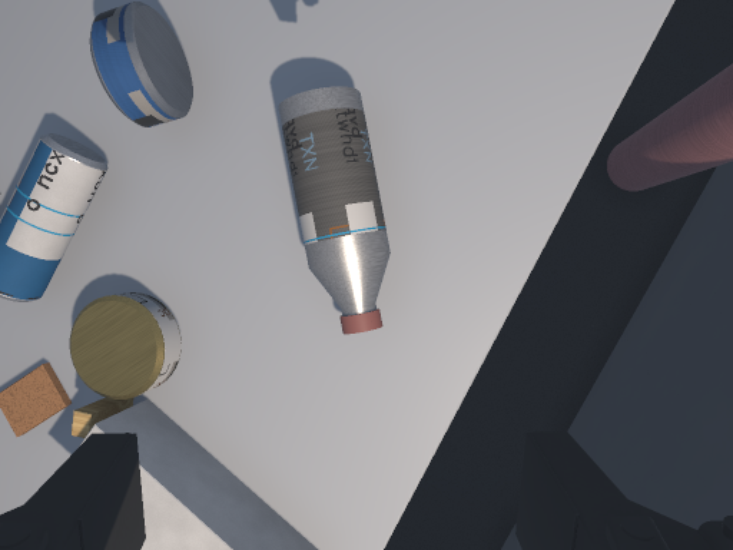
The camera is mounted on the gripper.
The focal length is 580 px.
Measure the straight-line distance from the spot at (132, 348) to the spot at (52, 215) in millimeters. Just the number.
122
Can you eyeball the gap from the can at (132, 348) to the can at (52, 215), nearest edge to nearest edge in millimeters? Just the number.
43
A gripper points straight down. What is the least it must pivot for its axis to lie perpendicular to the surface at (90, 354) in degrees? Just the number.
0
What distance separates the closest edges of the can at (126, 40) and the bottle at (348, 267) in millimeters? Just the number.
77
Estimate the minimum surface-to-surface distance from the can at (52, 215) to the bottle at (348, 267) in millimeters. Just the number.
158
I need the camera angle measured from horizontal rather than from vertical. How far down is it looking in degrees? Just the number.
78
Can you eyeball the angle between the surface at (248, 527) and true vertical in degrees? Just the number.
0
